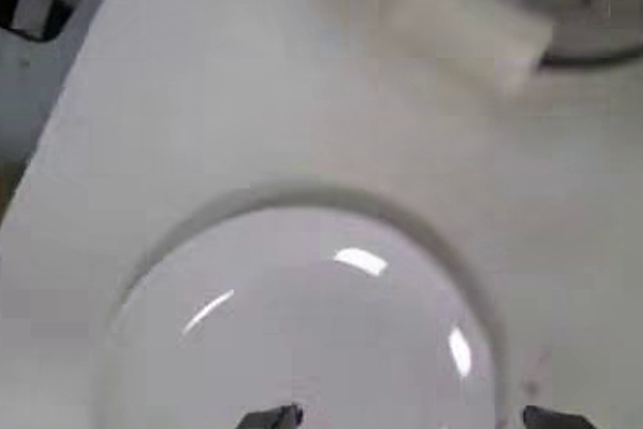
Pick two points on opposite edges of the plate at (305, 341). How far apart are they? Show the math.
True span ≈ 28.2 cm
Opposite edges: (116, 383), (477, 322)
Span in pixels = sqrt((477 - 116)^2 + (383 - 322)^2) = 366 px
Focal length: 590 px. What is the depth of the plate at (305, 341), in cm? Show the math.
Distance = focal length * true span / span in pixels = 590 * 28.2 / 366 = 45.5 cm
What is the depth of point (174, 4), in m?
0.464
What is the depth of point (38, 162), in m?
0.445
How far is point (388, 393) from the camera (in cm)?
49.4
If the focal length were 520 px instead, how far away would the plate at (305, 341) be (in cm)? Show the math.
Distance = focal length * true span / span in pixels = 520 * 28.2 / 366 = 40.1 cm
